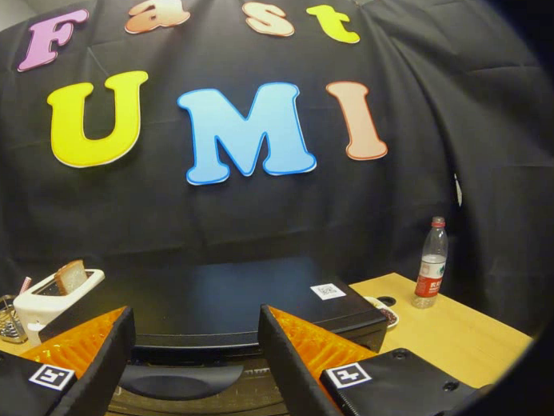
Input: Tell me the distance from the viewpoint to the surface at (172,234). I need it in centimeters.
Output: ~61.1 cm.
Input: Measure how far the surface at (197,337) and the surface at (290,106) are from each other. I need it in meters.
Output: ~0.712 m.
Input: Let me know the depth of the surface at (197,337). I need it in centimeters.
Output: ~18.8 cm.
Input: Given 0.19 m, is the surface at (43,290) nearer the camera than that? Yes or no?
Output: No.
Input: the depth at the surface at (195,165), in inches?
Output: ~24.8 in.
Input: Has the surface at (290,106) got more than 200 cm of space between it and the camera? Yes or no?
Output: No.
